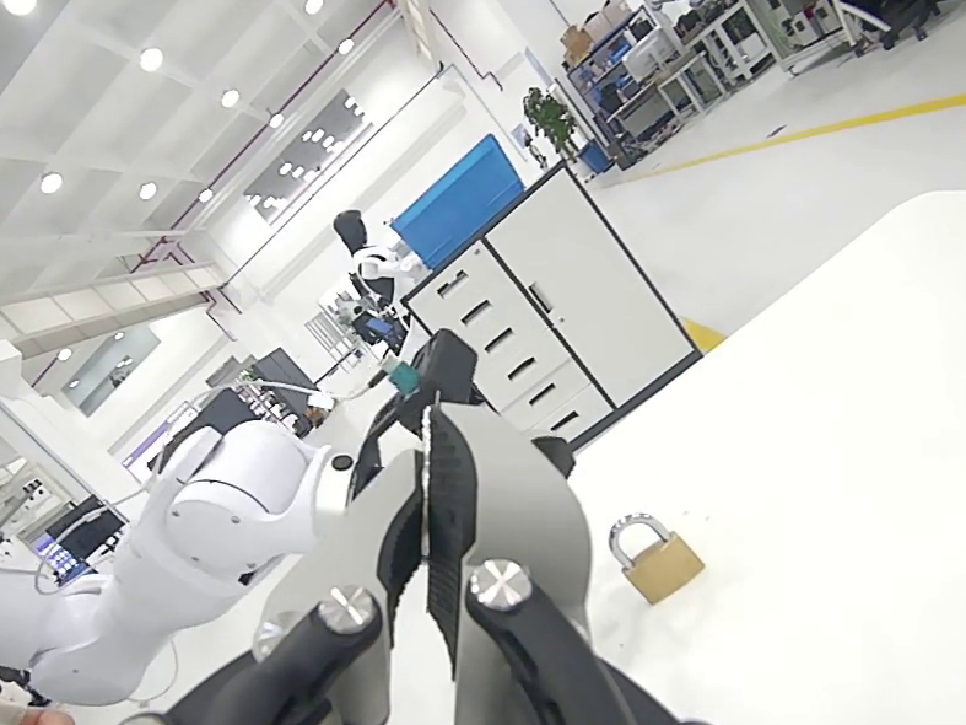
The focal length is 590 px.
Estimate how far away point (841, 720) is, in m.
0.251
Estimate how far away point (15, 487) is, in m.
5.474
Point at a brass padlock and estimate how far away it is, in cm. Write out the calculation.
Location: (670, 564)
Edge pixels: (625, 575), (674, 533)
Apparent span = sqrt((674 - 625)^2 + (575 - 533)^2) = 65 px
True span: about 4.2 cm
Distance from the camera = focal length * true span / apparent span = 590 * 4.2 / 65 = 38.1 cm
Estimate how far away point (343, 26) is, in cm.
596.1
